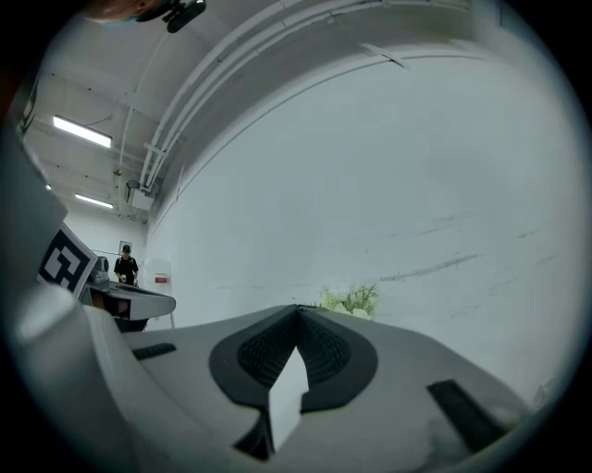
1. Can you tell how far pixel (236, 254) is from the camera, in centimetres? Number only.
68.0
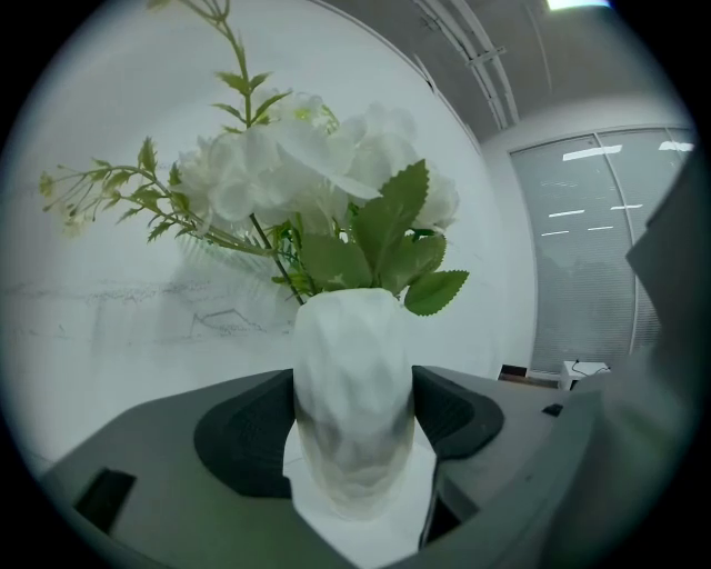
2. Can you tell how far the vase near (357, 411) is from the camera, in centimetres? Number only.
6.3
